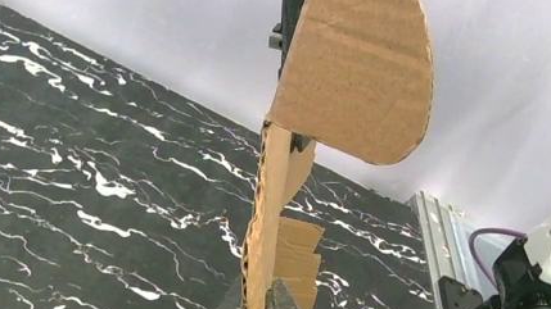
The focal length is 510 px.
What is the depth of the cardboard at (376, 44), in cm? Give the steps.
Physical span: about 3.0 cm
Edges: (300, 21), (431, 61)
Span in the image = sqrt((431 - 300)^2 + (61 - 21)^2) = 137 px
Depth = focal length * physical span / span in the image = 510 * 3.0 / 137 = 11.2 cm
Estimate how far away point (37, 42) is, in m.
0.63
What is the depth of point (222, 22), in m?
0.67
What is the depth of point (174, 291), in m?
0.46
